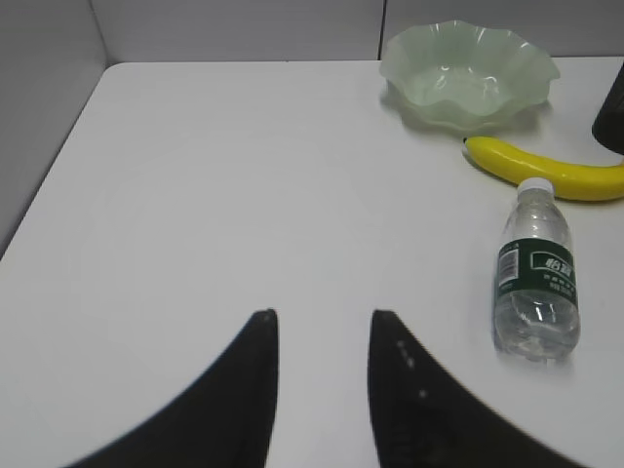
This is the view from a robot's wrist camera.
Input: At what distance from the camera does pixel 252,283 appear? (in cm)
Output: It's roughly 42.5 cm from the lens.
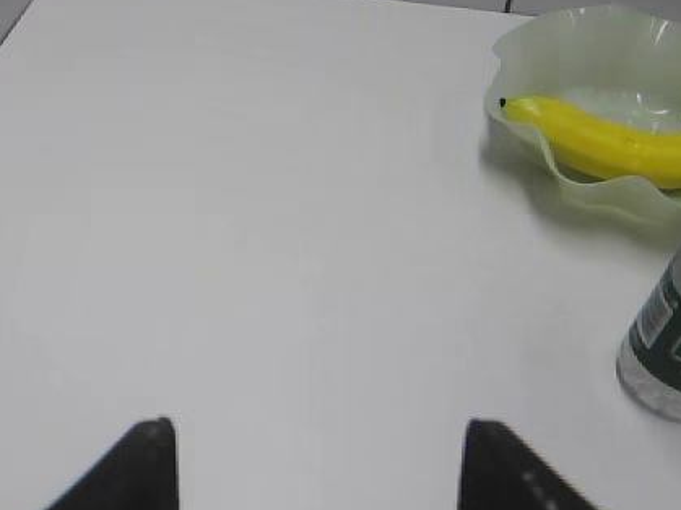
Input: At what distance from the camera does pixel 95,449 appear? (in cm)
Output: It's roughly 37.6 cm from the lens.
